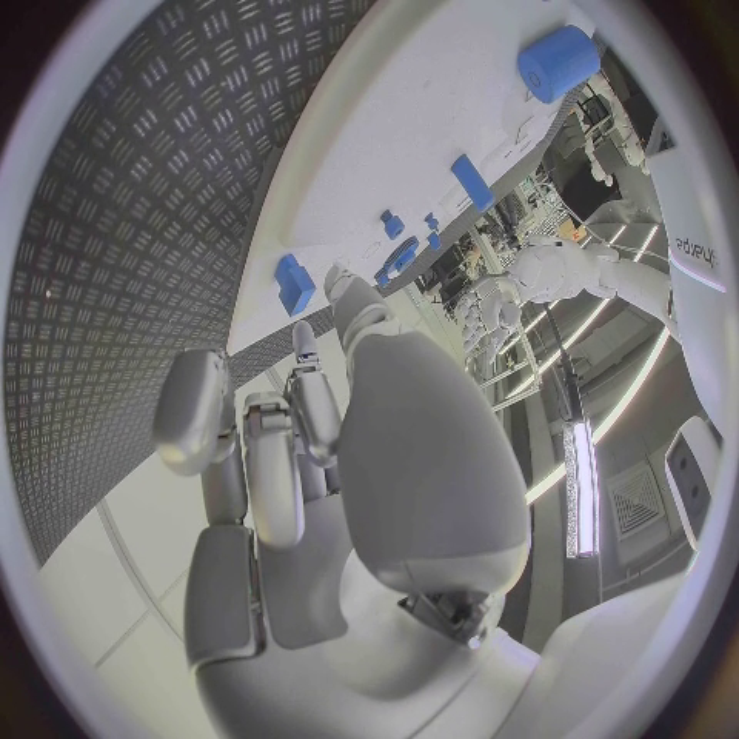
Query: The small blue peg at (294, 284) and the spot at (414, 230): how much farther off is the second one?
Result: 14.3 centimeters
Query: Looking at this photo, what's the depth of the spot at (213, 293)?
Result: 10.3 centimeters
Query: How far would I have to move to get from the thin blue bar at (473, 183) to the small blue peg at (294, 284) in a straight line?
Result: 14.5 centimeters
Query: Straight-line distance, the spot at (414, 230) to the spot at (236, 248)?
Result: 24.1 centimeters
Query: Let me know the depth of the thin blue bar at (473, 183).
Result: 12.2 centimeters
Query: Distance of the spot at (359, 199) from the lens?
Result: 10.0 centimeters
